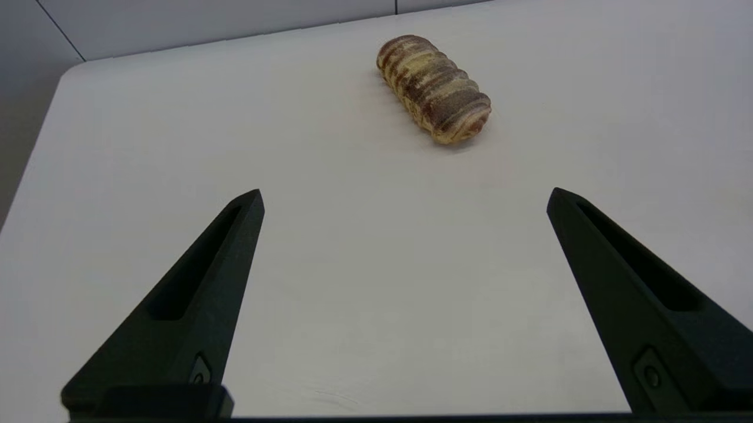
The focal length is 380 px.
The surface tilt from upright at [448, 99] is 71°.
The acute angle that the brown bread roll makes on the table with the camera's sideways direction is 59°.
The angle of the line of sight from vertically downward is 33°.
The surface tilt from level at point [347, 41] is 0°.
